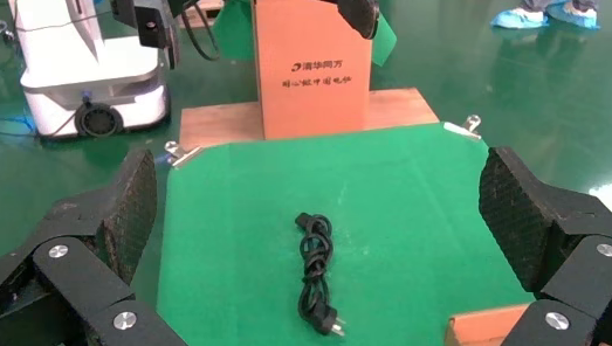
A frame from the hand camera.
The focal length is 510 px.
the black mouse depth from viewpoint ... not found
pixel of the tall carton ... [314, 63]
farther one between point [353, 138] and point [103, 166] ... point [103, 166]
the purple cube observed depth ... purple cube not found
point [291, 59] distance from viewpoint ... 1.95 m
